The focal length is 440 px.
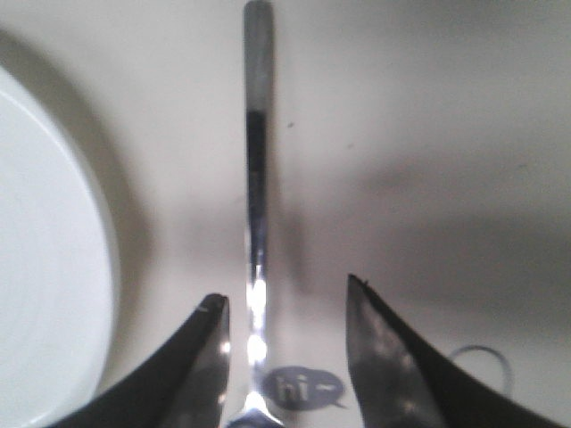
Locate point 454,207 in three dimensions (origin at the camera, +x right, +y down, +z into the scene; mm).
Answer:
(57, 1, 148)

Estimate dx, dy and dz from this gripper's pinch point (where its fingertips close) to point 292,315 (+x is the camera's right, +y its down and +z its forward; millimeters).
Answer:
(0, 9, 46)

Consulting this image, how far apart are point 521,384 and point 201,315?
12.1cm

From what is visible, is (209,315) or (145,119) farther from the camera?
(145,119)

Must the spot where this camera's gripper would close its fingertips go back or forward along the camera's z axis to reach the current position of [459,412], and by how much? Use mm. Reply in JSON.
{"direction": "back", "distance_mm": 54}

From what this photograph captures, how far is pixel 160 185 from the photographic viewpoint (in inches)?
6.38

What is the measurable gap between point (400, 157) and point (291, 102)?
41 mm

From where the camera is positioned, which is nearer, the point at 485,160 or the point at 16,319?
the point at 485,160

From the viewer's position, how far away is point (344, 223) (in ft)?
0.507

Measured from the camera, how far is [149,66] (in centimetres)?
15.6

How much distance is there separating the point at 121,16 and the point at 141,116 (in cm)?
3.4

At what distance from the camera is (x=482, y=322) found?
0.500 ft

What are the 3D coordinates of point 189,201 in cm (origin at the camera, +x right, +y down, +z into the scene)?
(-3.4, -0.1, 16.1)

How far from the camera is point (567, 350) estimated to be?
0.149 m

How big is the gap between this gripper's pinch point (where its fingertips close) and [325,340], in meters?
0.051

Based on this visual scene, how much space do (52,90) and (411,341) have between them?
0.150m

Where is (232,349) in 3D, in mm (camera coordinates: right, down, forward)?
(-19, 55, 168)

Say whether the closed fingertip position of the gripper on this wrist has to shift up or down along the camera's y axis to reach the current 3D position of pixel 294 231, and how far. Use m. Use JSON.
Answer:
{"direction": "up", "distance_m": 0.022}

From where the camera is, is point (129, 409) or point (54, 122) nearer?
point (129, 409)

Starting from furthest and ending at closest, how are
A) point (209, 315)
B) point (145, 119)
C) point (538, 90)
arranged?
1. point (145, 119)
2. point (538, 90)
3. point (209, 315)

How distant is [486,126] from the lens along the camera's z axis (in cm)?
14.2

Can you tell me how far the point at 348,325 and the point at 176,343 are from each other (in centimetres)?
4.8

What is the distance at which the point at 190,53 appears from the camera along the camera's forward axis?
153 millimetres

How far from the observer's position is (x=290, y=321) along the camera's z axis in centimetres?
16.3

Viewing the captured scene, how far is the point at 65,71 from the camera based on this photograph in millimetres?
160

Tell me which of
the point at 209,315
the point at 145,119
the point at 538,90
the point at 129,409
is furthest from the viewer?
the point at 145,119

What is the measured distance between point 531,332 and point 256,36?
0.136m
